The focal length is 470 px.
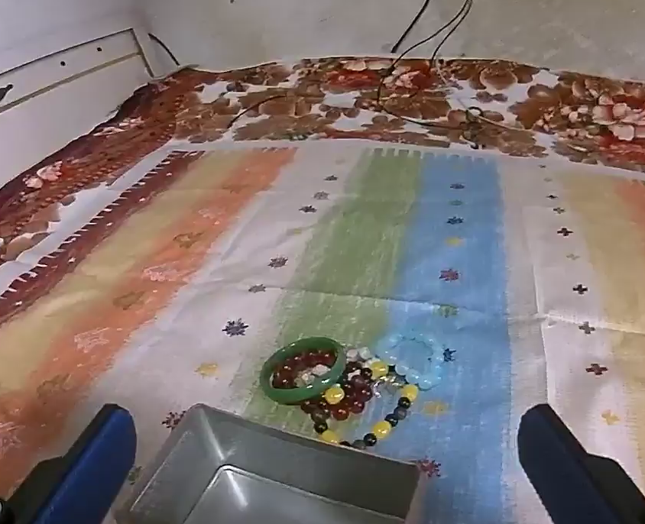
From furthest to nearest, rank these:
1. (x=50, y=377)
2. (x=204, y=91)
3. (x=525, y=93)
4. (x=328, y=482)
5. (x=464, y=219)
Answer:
(x=204, y=91) > (x=525, y=93) > (x=464, y=219) > (x=50, y=377) > (x=328, y=482)

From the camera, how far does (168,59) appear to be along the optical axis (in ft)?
4.401

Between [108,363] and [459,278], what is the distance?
0.355m

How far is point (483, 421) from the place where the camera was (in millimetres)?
318

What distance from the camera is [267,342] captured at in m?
0.418

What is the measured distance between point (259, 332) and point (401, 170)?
39.3 cm

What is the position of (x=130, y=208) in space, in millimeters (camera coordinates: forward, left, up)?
(693, 302, 86)

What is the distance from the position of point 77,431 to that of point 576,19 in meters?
1.246

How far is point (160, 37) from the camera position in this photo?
1.313 meters

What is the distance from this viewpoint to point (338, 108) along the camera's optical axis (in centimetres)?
99.3

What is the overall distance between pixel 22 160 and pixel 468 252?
3.247ft

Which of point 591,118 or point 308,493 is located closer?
point 308,493

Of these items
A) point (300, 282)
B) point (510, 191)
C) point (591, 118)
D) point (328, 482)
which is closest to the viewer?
point (328, 482)

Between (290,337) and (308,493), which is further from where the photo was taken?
(290,337)

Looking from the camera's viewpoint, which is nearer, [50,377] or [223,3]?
[50,377]

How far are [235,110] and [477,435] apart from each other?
92.9 cm

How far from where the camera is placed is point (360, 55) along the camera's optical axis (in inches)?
46.18

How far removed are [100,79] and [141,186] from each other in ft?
2.078

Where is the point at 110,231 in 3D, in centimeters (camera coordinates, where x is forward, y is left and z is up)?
(63.0, 30.6, 4.6)

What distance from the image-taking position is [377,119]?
3.079 ft

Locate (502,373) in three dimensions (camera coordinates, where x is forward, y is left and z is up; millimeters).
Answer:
(355, -146, -90)

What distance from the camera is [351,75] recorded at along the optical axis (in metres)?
1.126

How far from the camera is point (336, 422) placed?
13.28 inches
